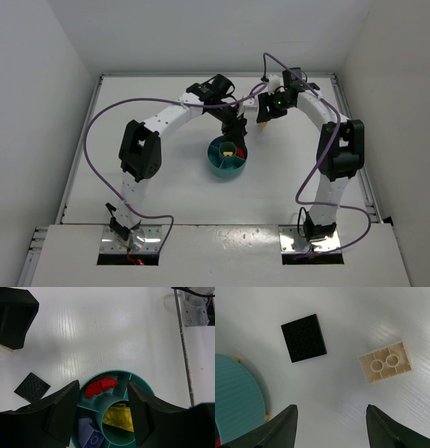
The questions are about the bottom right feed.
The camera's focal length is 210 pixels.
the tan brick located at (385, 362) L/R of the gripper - right
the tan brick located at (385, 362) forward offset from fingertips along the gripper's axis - 6.8 centimeters
